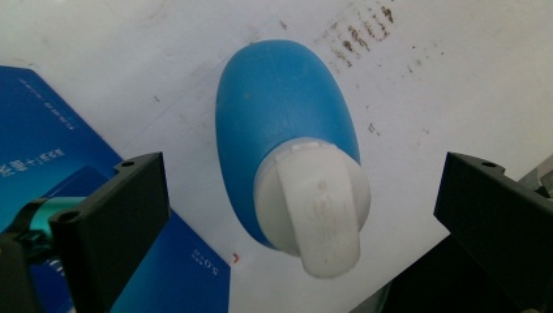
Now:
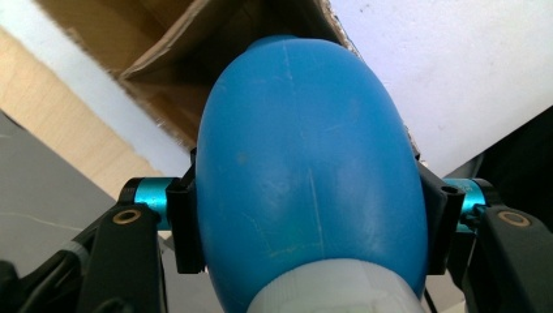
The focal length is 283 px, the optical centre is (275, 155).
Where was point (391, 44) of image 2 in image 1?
hidden
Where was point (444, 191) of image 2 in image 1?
on the gripper
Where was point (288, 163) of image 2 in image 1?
moved
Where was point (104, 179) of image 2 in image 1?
out of view
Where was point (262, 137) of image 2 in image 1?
moved
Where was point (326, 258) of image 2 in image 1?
moved
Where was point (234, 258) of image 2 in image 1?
moved
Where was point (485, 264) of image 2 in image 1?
on the gripper
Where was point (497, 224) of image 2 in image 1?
on the gripper
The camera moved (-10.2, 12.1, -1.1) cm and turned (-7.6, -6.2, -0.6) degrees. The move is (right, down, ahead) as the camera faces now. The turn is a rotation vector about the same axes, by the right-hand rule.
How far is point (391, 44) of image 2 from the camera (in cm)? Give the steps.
In image 1: hidden, so can't triangulate
Depth by eye ~ 29.1 cm
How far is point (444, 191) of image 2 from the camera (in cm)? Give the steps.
In image 1: it moves with the camera, so can't triangulate
Depth by eye ~ 8.3 cm
